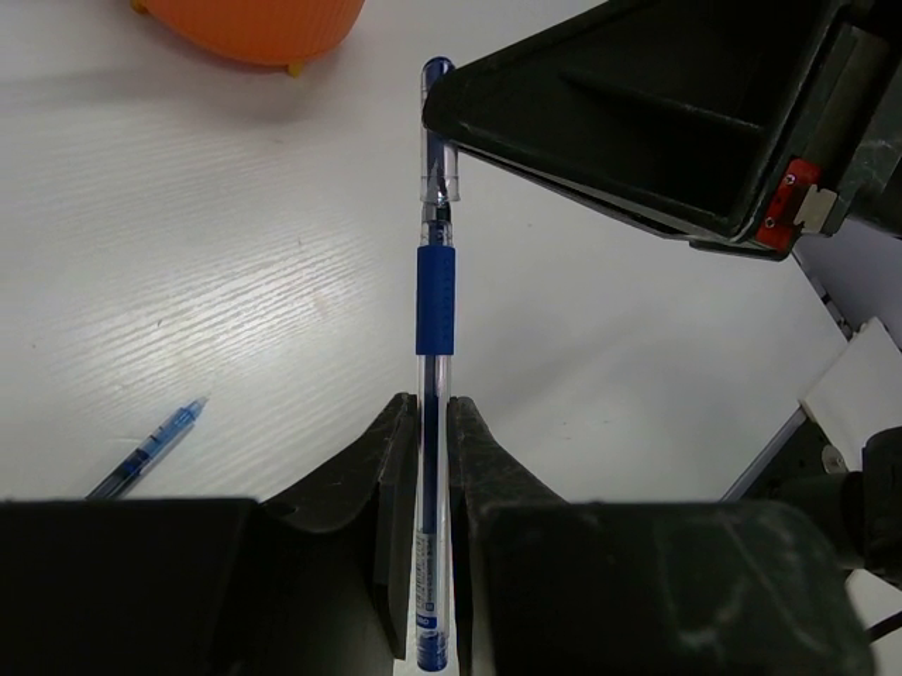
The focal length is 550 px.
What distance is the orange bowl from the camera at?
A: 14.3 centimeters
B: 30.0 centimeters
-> B
